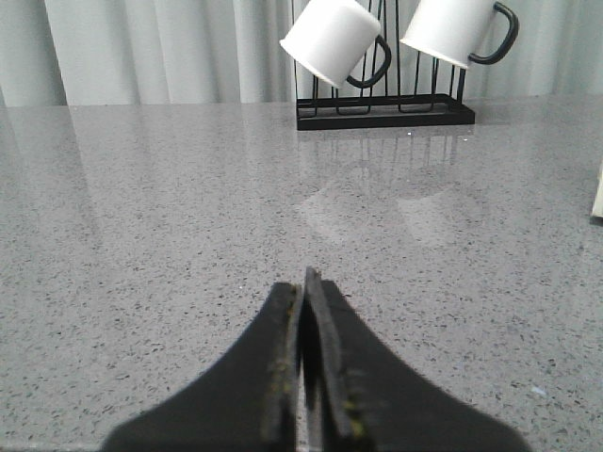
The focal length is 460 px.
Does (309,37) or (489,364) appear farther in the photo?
(309,37)

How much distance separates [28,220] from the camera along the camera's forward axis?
14.58 inches

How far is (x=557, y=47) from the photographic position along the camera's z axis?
2.357ft

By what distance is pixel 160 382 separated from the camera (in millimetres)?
208

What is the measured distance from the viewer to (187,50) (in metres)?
0.725

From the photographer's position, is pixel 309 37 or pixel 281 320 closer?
pixel 281 320

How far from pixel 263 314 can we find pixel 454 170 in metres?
0.378

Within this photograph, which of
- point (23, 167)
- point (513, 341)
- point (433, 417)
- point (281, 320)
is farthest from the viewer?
point (23, 167)

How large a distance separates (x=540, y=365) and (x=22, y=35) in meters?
0.823

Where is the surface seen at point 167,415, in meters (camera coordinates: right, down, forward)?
(-0.018, 0.027, 0.061)

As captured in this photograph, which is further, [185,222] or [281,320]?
[185,222]

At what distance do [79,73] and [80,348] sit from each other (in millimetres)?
638

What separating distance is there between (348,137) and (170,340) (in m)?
0.371

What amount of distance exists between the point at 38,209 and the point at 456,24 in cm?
45.6

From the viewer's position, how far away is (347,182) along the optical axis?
0.423 meters

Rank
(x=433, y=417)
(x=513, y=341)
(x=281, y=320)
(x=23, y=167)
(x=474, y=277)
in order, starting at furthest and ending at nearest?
1. (x=23, y=167)
2. (x=474, y=277)
3. (x=513, y=341)
4. (x=281, y=320)
5. (x=433, y=417)

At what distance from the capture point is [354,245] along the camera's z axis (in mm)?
315

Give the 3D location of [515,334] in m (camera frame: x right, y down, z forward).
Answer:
(0.105, 0.064, 0.228)

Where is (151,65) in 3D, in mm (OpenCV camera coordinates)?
(-241, -223, 741)

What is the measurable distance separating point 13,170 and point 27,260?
0.713 ft

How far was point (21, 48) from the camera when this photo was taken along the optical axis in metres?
0.735

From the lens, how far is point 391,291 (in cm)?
26.5

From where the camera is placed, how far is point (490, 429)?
0.198 ft
